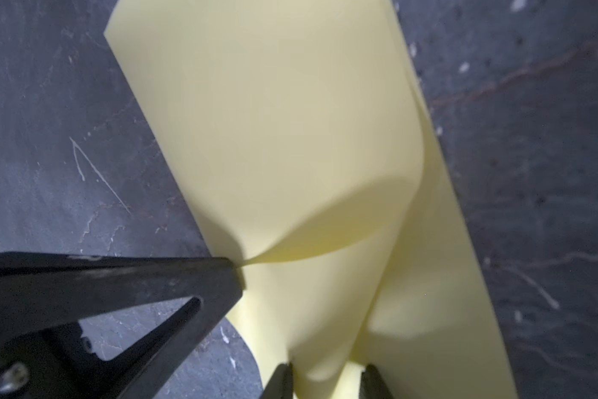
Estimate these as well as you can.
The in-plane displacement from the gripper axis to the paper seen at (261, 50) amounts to 1.8 cm to the left and 9.0 cm up.
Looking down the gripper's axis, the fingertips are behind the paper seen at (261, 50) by 3.1 cm.
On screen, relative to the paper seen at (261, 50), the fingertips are lower.
